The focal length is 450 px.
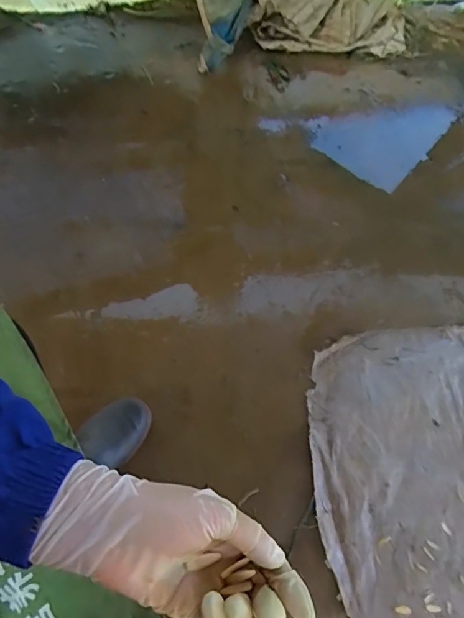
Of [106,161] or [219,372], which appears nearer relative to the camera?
[219,372]

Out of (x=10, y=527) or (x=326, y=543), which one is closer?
(x=10, y=527)

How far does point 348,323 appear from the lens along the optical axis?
2.713ft

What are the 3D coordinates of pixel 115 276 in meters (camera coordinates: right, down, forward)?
(-0.387, -0.108, 1.489)

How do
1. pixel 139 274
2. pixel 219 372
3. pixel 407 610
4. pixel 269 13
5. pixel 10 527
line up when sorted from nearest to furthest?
pixel 10 527, pixel 407 610, pixel 219 372, pixel 269 13, pixel 139 274

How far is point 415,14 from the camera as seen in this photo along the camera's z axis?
1.241 m

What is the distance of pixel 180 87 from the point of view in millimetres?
1123

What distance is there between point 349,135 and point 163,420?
82.3 cm

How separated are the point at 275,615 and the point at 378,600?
0.485 meters

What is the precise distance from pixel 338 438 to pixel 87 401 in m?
0.433

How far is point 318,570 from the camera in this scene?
64.3cm

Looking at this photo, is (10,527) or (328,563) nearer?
(10,527)

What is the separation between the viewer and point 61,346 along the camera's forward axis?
834mm

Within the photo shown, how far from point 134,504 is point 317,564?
0.500 metres

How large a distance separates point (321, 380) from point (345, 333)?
0.108m

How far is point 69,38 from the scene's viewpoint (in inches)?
44.69

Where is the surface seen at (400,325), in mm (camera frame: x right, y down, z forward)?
(314, 31, 842)

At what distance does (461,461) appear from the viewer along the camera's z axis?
0.725 meters

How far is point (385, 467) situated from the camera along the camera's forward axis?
713 mm

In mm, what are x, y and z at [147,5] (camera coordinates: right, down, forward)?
(-217, -777, 1157)

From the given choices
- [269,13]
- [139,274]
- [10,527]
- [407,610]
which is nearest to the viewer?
[10,527]

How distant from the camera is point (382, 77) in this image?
1.154m

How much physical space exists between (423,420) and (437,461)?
0.066m
